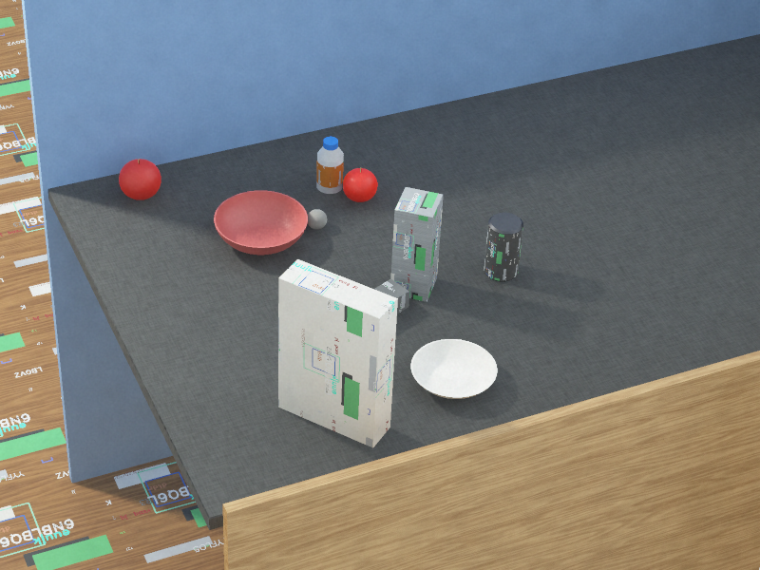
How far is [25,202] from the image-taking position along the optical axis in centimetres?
496.5

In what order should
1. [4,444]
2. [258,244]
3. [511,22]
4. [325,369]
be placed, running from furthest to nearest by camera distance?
1. [4,444]
2. [511,22]
3. [258,244]
4. [325,369]

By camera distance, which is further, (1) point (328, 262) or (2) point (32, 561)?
(2) point (32, 561)

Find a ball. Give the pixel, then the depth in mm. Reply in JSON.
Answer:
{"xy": [316, 218], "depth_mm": 3534}

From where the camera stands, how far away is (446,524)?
3.031 meters

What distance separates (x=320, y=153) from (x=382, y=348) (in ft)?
2.451

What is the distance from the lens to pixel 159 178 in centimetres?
358.8

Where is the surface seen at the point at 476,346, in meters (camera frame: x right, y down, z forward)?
(0.174, 0.110, 3.268)

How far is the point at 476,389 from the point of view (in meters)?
3.211

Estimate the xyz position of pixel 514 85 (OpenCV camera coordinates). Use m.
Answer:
(0.295, -0.438, 3.973)

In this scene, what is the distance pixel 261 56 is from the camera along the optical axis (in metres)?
3.646

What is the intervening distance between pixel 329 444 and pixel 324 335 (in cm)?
21.4

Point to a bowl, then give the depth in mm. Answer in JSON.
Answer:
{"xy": [260, 221], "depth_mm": 3565}

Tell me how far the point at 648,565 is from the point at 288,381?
2.567 ft

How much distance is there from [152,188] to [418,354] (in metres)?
0.690

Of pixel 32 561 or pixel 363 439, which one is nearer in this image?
pixel 363 439

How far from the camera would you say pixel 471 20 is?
381.2 centimetres

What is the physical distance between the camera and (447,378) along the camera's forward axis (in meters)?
3.238

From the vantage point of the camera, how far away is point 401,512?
296.2 centimetres
